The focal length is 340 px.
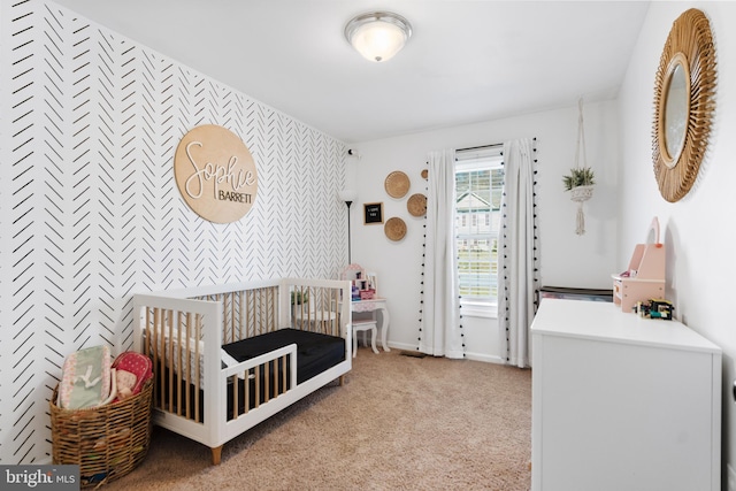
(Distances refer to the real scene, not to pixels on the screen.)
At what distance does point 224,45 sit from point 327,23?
2.28 feet

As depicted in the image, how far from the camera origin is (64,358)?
5.77 feet

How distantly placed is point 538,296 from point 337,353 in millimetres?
1888

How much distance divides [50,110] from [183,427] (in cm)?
180

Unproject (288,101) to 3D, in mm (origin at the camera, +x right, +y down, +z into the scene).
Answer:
(-693, -1246, 2914)

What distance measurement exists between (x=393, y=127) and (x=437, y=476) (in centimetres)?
304

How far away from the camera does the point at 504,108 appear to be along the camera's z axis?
3.06 metres

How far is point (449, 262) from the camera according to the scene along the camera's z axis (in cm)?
344

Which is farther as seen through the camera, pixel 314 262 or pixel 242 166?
pixel 314 262

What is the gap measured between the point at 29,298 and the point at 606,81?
3864 millimetres

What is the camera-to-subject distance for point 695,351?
0.96 metres

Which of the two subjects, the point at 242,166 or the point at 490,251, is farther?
the point at 490,251

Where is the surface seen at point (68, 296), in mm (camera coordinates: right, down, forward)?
(-1587, 268, 1781)

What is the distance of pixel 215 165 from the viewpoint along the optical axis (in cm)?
253

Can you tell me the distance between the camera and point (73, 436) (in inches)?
61.6

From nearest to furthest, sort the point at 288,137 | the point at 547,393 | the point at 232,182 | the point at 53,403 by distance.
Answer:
the point at 547,393 < the point at 53,403 < the point at 232,182 < the point at 288,137

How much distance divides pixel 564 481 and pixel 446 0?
6.86 ft

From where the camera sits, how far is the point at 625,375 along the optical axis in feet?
3.36

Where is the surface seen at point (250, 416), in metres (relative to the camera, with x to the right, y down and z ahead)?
(-0.67, 0.98, 1.92)

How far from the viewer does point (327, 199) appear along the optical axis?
378 cm

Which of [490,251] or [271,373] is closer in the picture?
[271,373]

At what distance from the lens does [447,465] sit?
69.2 inches

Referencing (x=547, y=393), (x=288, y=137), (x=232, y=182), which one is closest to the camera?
(x=547, y=393)
